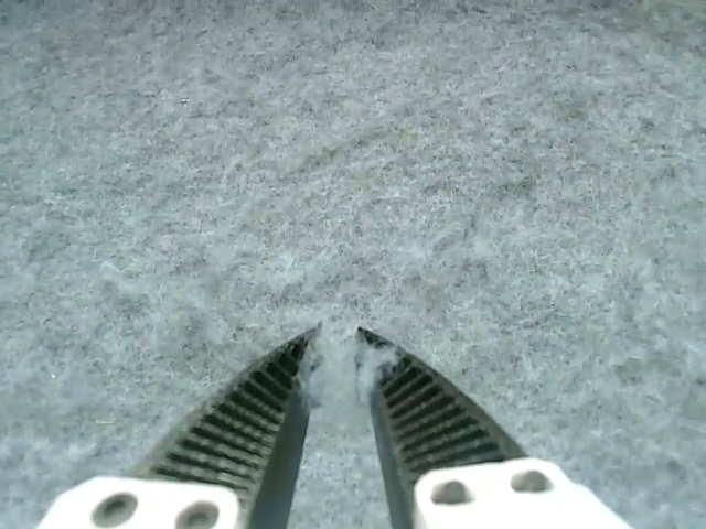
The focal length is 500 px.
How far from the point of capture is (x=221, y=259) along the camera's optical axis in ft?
0.61

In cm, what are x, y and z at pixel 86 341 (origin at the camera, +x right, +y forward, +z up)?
(-9.4, 17.5, -2.8)

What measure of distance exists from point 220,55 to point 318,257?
0.380 feet

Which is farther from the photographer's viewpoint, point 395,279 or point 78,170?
point 78,170

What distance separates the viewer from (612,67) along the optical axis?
8.52 inches

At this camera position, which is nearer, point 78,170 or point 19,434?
point 19,434

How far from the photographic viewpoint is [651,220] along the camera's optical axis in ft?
0.60

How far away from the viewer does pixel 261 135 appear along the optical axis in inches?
8.28

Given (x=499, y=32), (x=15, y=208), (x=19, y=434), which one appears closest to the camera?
(x=19, y=434)

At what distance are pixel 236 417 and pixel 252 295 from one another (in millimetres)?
82

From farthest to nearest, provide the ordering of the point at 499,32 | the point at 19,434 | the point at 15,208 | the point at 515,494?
the point at 499,32 > the point at 15,208 > the point at 19,434 > the point at 515,494

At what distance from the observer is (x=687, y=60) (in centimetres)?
21.7

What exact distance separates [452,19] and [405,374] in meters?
0.19

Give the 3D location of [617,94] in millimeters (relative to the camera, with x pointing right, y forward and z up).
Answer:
(111, 210, 70)

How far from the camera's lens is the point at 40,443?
16.1cm

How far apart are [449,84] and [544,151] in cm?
5.1

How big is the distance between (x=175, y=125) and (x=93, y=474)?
0.14m

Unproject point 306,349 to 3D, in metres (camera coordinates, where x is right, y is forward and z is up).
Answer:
(-0.012, 0.123, -0.022)

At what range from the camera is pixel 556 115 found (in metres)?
0.21

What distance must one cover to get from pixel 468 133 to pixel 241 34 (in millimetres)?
119

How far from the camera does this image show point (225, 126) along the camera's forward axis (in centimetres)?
21.3

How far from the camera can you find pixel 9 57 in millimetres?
240
